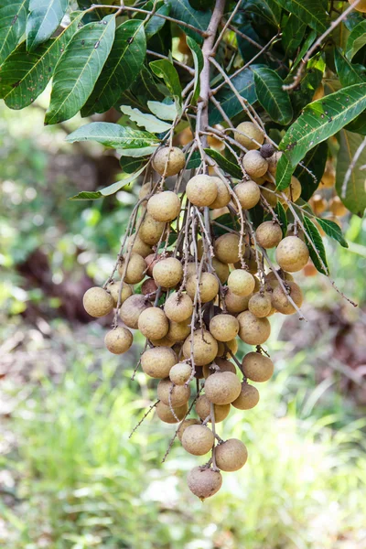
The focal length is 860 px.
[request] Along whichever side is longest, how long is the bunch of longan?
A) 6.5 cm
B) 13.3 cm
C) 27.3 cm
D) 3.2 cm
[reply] C
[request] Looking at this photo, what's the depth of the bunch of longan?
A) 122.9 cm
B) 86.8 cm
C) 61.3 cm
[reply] C
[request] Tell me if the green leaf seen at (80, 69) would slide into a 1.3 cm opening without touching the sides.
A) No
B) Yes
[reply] A
